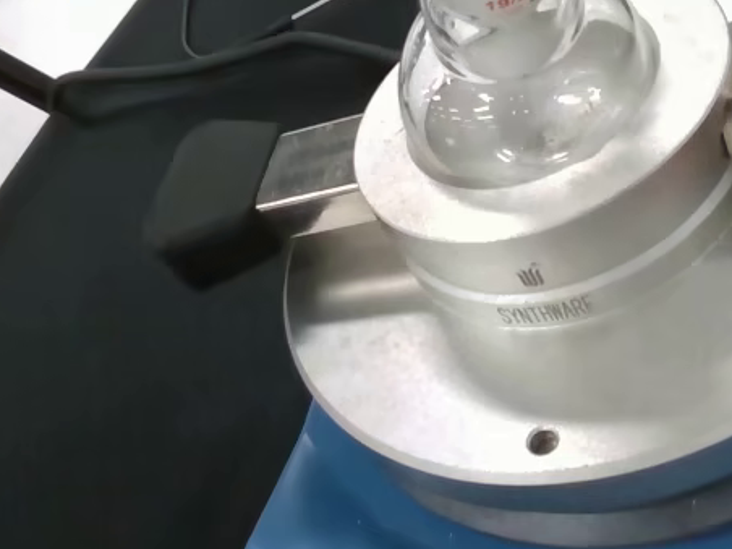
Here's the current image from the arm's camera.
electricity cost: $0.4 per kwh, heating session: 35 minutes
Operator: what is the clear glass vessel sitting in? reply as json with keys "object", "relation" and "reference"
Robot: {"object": "clear glass vessel", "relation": "in", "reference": "round silver metal holder"}
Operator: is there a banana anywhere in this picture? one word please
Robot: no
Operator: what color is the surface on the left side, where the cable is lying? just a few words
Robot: a black surface
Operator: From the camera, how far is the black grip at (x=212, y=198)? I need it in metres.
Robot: 0.230 m.
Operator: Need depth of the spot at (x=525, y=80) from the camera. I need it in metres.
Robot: 0.179 m.
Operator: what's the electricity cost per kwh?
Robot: $0.4 per kwh
